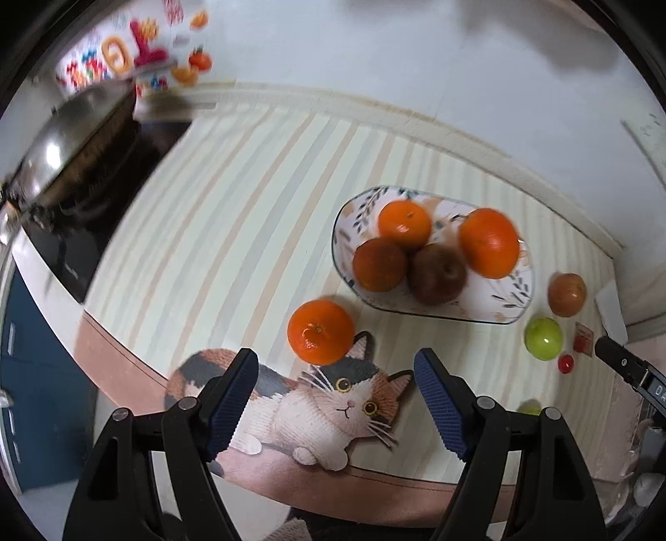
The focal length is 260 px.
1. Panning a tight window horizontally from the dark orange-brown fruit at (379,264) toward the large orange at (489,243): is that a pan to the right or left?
Right.
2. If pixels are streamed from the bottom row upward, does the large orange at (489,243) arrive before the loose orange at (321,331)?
No.
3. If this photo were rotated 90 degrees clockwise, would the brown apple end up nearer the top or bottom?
Bottom.
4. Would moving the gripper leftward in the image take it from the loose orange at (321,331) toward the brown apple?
No.
